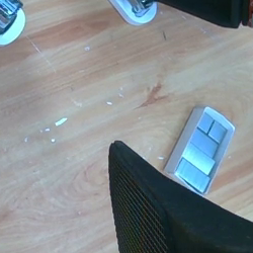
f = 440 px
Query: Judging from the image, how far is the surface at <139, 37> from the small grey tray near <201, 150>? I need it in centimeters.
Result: 9.1 centimeters
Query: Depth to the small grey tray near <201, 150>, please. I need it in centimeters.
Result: 32.6 centimeters
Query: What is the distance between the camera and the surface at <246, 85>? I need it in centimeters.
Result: 36.5 centimeters
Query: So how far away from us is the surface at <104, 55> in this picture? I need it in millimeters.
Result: 304 millimeters
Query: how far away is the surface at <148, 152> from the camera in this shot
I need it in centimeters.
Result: 31.6 centimeters
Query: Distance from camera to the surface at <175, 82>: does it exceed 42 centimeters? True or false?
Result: False
